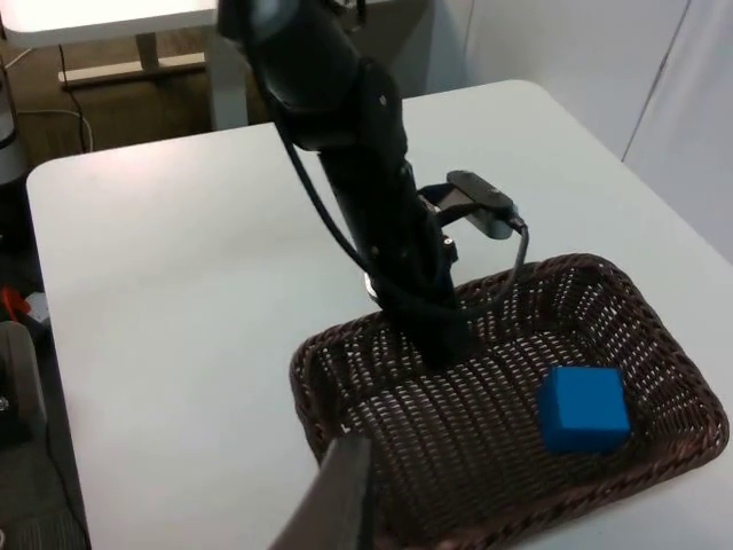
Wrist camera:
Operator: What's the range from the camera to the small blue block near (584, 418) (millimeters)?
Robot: I'd estimate 546 mm.
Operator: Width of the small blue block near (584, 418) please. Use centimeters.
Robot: 7.1 cm
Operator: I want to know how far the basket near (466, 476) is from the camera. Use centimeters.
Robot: Approximately 56.7 cm.
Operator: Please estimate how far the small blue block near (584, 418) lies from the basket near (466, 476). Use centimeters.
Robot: Close to 10.4 cm.
